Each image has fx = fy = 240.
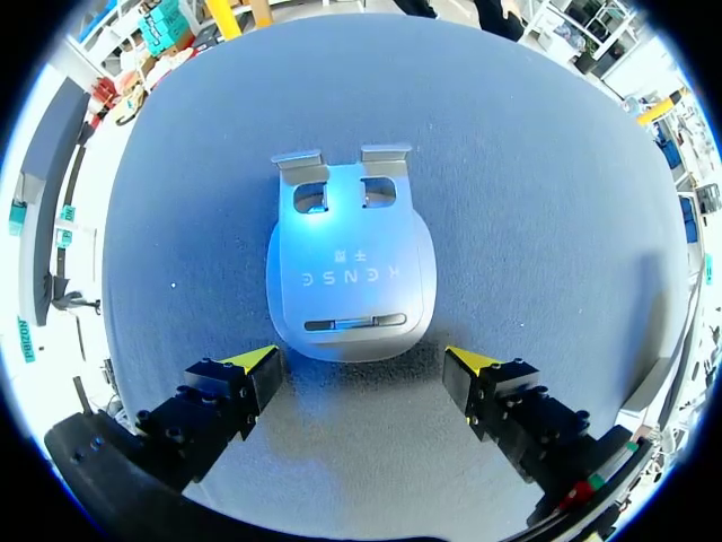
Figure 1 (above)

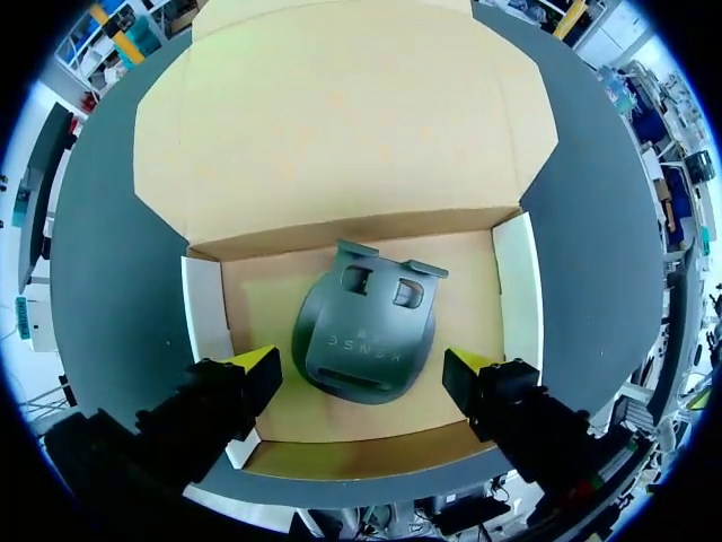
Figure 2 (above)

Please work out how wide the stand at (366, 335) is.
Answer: 82 mm
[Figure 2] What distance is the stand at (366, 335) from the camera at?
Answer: 118 mm
